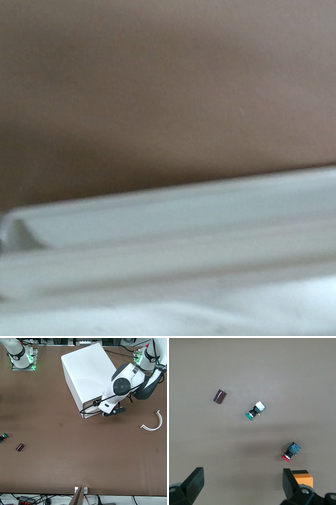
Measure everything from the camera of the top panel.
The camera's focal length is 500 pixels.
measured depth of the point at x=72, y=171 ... 0.35 metres
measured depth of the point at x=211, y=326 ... 0.20 metres
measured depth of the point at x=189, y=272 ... 0.26 metres
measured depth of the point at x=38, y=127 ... 0.34 metres
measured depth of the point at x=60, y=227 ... 0.34 metres
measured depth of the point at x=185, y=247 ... 0.26 metres
